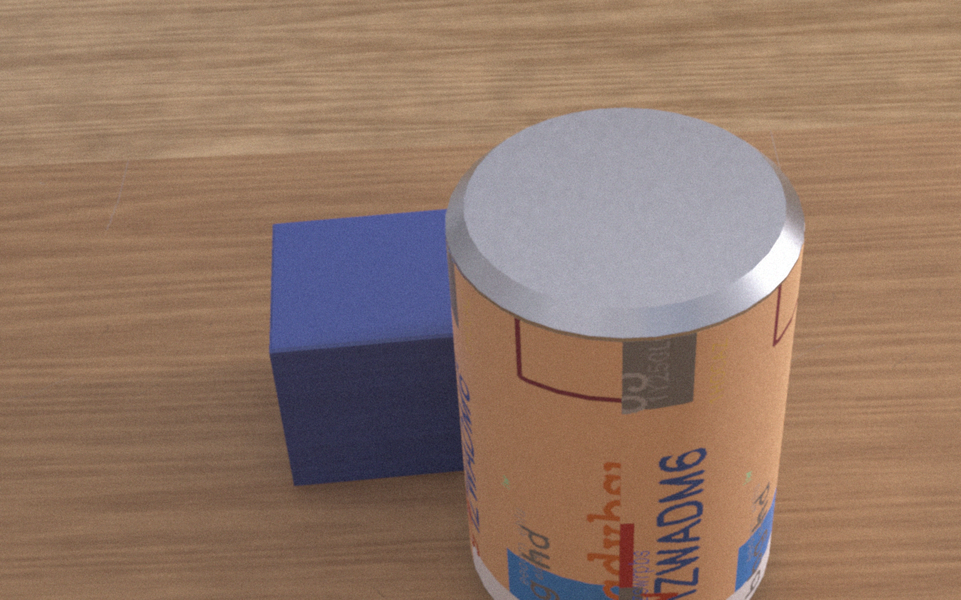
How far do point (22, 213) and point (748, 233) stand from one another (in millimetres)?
281

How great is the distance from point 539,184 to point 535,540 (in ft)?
0.261

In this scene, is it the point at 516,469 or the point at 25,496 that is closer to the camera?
the point at 516,469

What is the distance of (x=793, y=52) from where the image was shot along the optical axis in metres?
1.777

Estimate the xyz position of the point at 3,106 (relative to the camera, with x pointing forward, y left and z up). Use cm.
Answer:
(177.3, 52.5, 21.4)

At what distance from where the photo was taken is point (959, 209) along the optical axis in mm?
496

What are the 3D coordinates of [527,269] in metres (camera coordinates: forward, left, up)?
(0.316, -0.009, 0.006)

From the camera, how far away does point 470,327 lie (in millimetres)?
330

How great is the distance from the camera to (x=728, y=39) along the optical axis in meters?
1.803

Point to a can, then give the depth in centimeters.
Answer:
[622, 356], 30.9 centimeters

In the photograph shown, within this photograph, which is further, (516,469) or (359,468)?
(359,468)

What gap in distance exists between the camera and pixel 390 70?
70.39 inches

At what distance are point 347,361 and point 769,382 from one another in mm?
111

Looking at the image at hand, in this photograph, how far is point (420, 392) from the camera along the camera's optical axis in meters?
0.404

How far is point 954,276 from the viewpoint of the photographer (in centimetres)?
47.3

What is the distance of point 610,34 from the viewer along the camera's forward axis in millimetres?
1822

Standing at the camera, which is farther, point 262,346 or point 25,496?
point 262,346
